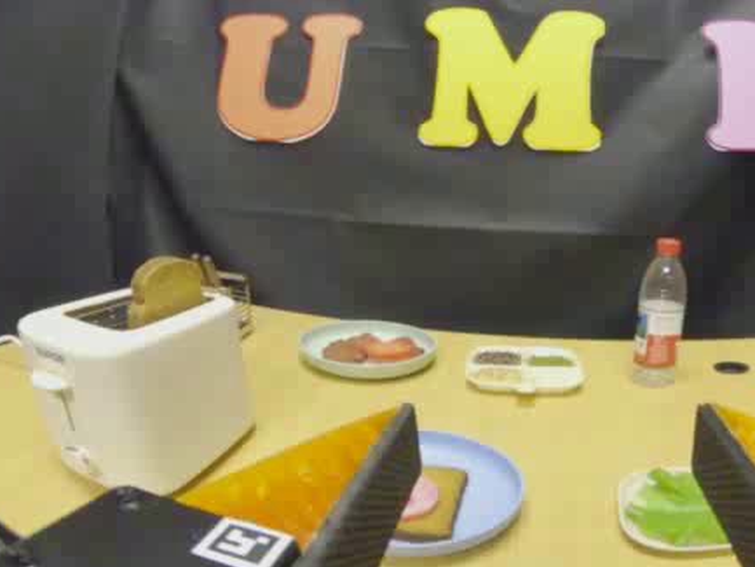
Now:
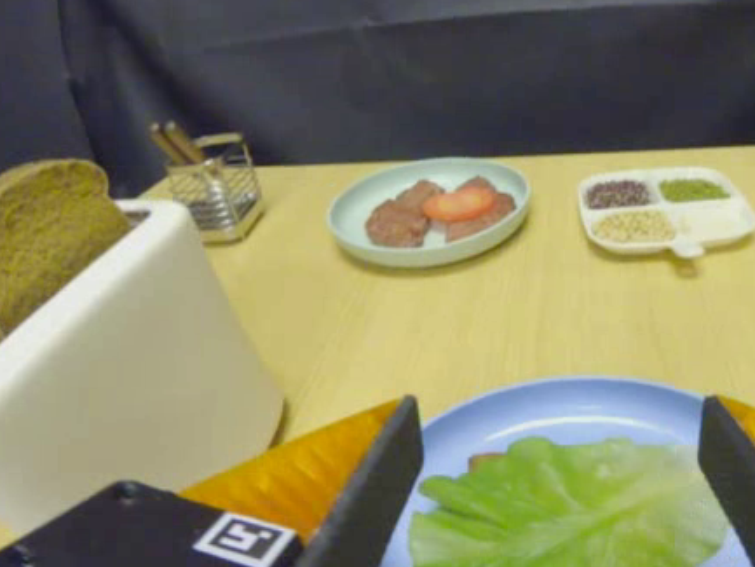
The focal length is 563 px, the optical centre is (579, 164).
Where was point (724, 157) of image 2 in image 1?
[585, 345]
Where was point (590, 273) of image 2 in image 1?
[461, 397]
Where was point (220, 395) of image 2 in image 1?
[226, 402]
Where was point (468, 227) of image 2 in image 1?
[390, 361]
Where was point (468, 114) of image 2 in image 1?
[408, 295]
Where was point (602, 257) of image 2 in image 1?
[472, 389]
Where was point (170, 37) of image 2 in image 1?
[195, 188]
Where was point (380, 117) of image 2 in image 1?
[343, 287]
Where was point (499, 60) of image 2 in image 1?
[436, 258]
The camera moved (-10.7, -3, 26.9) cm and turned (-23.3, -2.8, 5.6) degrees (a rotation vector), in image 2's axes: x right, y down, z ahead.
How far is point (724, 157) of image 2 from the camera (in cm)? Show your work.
Match in image 1: (585, 345)
Lens distortion: too large to triangulate
Depth ~ 71.7 cm
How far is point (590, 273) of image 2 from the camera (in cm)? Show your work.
Match in image 1: (461, 397)
Lens distortion: too large to triangulate
Depth ~ 46.3 cm
